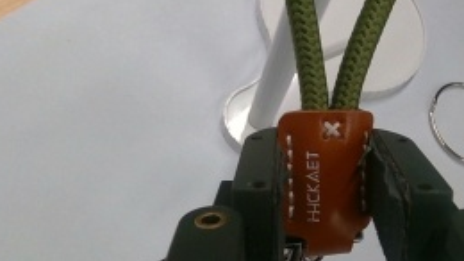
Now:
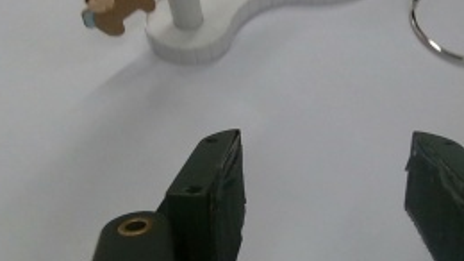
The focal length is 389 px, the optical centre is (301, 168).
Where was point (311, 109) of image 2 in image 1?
hidden
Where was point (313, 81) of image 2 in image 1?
hidden
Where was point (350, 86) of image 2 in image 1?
hidden
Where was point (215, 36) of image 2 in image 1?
hidden
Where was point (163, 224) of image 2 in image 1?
on the gripper
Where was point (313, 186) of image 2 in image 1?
out of view
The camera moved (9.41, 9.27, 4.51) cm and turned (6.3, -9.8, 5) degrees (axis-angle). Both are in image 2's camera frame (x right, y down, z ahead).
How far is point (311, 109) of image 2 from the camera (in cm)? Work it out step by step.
In image 1: hidden, so can't triangulate
Depth by eye ≈ 25.1 cm
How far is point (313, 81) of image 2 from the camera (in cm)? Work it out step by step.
In image 1: hidden, so can't triangulate
Depth by eye ≈ 26.2 cm
